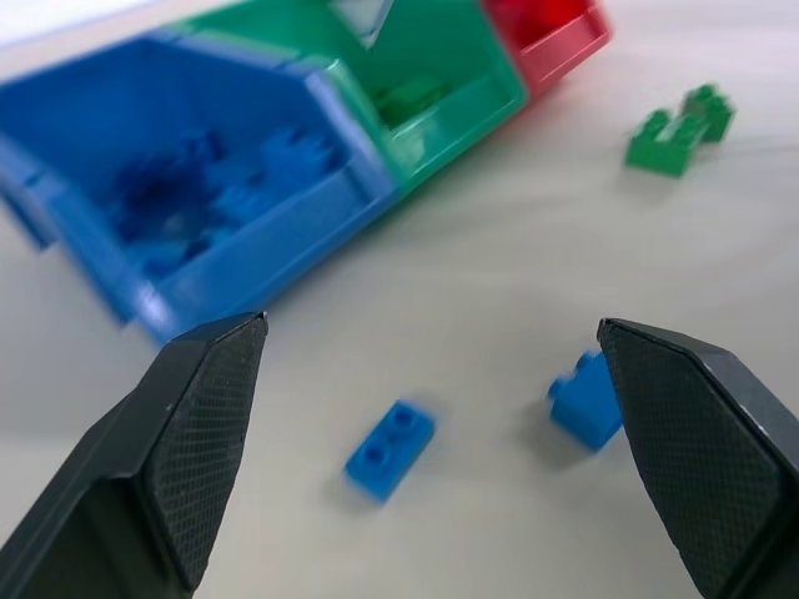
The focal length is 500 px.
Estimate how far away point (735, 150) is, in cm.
28.6
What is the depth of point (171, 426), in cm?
6.2
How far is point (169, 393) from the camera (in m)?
0.066
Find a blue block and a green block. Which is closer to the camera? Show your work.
Blue block: at (401, 436), depth ≈ 16.4 cm
Green block: at (664, 144), depth ≈ 26.7 cm
Comparison: 16.4 < 26.7
Closer: blue block
